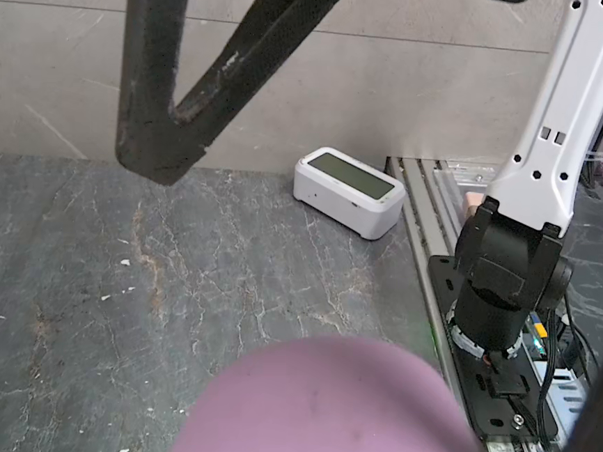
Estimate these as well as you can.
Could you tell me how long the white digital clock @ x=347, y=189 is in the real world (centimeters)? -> 14 cm
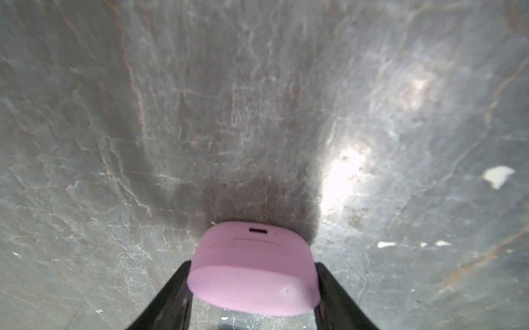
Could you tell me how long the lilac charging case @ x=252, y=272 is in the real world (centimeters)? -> 5 cm
